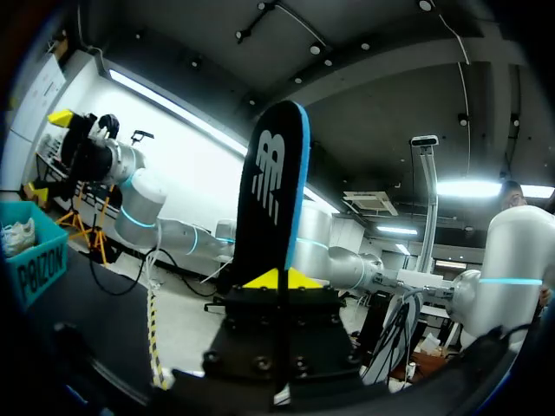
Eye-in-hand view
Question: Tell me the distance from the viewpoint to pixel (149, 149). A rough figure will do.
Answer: 231 cm

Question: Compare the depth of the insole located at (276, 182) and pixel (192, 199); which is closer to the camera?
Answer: the insole located at (276, 182)

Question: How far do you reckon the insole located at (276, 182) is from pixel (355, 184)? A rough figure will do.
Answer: 424 cm

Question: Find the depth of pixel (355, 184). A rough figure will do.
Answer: 397 cm

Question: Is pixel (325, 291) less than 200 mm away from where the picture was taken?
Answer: yes

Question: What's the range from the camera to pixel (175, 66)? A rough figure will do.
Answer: 204 cm

